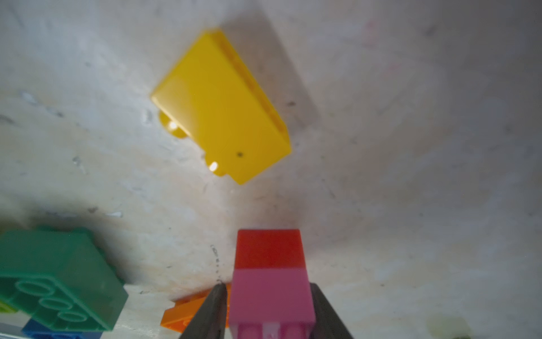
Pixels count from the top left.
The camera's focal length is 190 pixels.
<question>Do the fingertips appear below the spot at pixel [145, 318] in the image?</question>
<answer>No.</answer>
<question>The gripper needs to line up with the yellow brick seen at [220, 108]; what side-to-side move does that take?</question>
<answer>Close to 0.013m to the left.</answer>
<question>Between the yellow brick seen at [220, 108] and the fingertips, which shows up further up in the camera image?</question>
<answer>In the camera image, the yellow brick seen at [220, 108] appears further up.</answer>
